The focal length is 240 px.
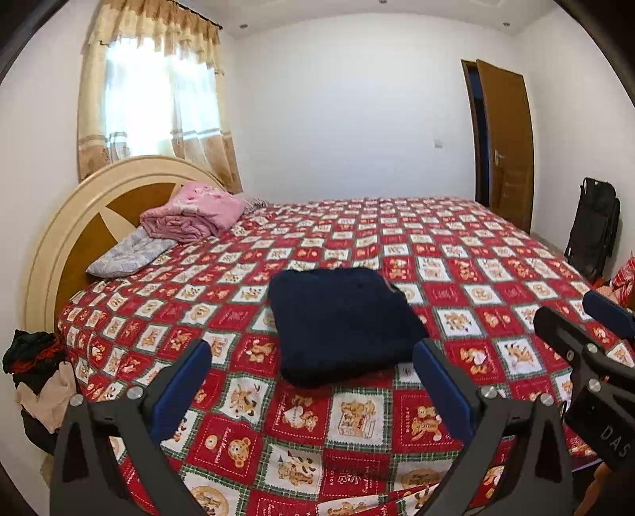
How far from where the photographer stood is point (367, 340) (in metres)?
0.334

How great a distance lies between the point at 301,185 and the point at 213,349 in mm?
2170

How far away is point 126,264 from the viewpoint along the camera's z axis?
815 mm

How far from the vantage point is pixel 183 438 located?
0.799ft

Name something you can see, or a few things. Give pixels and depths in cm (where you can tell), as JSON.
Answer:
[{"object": "black bag", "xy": [593, 226]}, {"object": "headboard", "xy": [63, 238]}, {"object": "pink folded blanket", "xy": [194, 216], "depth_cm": 111.5}, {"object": "grey pillow", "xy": [127, 254], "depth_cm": 92.7}, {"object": "red patterned bedspread", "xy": [456, 254], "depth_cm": 64.4}, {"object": "folded dark navy garment", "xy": [341, 324], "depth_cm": 36.6}]

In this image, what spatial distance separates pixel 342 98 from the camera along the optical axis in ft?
6.366

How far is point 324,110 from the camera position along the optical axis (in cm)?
201.0

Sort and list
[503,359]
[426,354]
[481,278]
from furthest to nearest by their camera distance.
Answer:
1. [481,278]
2. [503,359]
3. [426,354]

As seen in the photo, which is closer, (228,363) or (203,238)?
(228,363)

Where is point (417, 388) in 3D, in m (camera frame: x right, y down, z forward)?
(0.153, 0.167, 0.294)

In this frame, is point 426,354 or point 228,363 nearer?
point 426,354

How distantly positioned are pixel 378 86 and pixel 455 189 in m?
1.336

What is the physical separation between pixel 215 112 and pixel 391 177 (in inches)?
69.84

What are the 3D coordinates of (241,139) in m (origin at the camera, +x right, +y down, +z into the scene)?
(-0.711, -1.348, 2.163)

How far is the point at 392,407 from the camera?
0.280m

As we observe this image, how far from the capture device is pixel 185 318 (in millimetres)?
511

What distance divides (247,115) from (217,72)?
60.5cm

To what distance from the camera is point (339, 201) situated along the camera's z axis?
5.316ft
